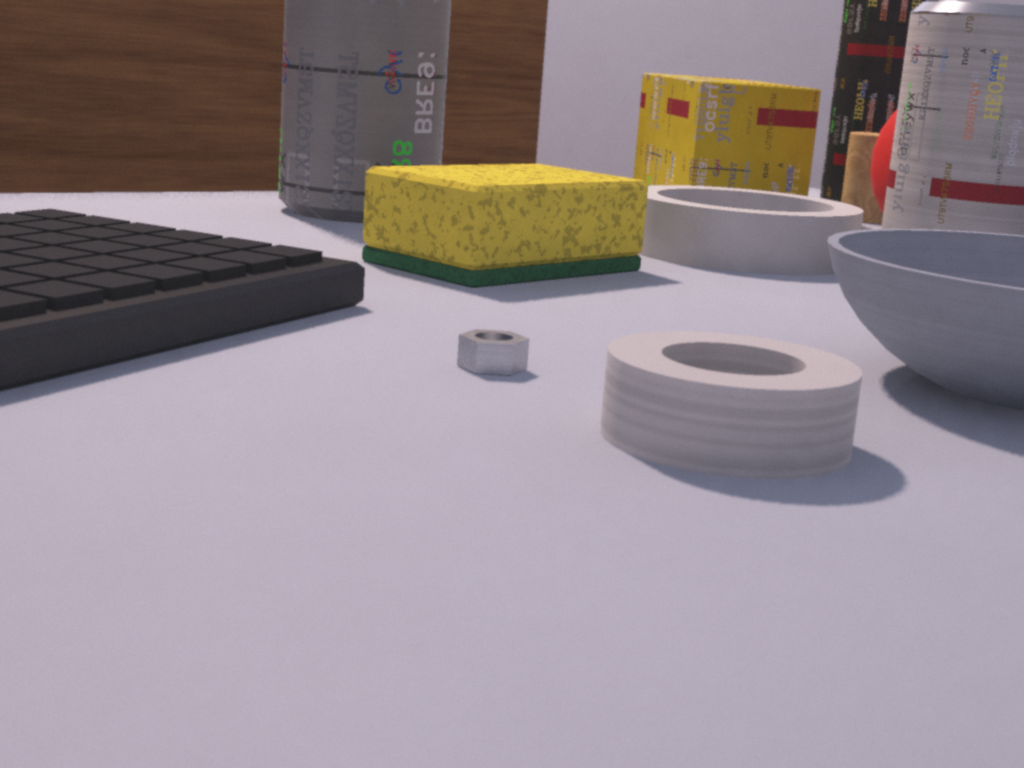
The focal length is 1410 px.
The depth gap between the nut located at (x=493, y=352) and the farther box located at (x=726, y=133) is 0.381 m.
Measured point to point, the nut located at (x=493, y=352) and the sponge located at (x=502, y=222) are 0.134 m apart.
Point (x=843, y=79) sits 0.817 m from the camera.
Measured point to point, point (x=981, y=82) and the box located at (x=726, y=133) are 0.218 m apart.
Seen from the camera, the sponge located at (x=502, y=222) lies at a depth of 0.486 m.
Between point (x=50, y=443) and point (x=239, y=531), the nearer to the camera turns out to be point (x=239, y=531).
